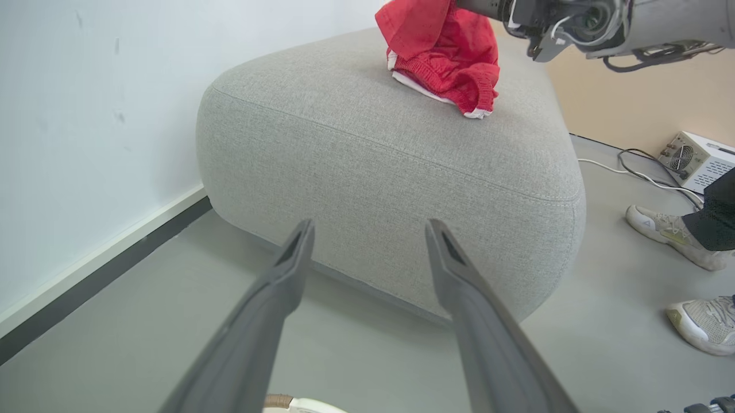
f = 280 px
**Between the spot at x=447, y=177 and the spot at x=618, y=179, which is further from where the shot was taken?**
the spot at x=618, y=179

**Depth of the spot at x=324, y=389 from the viewer, in centimeters? Roughly is fine.**
around 40 centimetres

**Camera-wise, the spot at x=446, y=357 or the spot at x=591, y=124, which is closer?**
the spot at x=446, y=357

**The spot at x=447, y=177 from the spot at x=591, y=124, distance, in centimeters? Roughly is fine.**
around 133 centimetres

**How much further from the lens than the spot at x=82, y=106 is the spot at x=190, y=203, in centimeters? Roughly is fine.**
around 21 centimetres

**What's the length of the vector from the spot at x=190, y=203 to the spot at x=324, y=389, in centimeters? Roughly is fine.**
around 43 centimetres

**Between the spot at x=618, y=179 and the spot at x=446, y=357, what's the distance, in centimeters? Roughly is fine.**
around 106 centimetres

